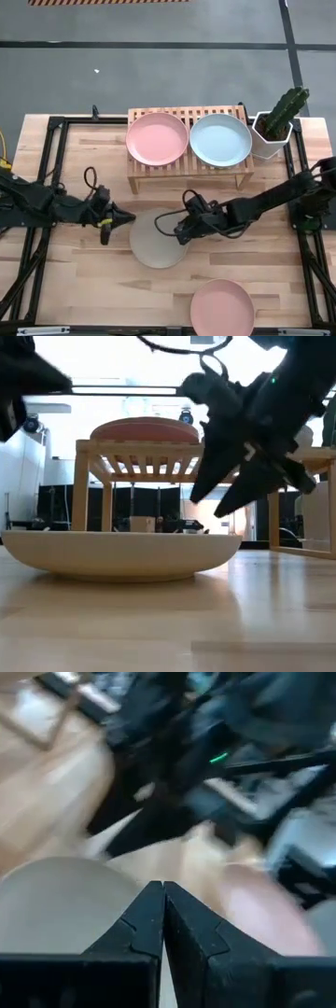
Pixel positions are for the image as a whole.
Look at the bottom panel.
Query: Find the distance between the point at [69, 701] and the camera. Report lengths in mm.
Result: 430 millimetres.
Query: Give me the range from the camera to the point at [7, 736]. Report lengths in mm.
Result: 417 millimetres.
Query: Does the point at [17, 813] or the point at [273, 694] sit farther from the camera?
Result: The point at [17, 813].
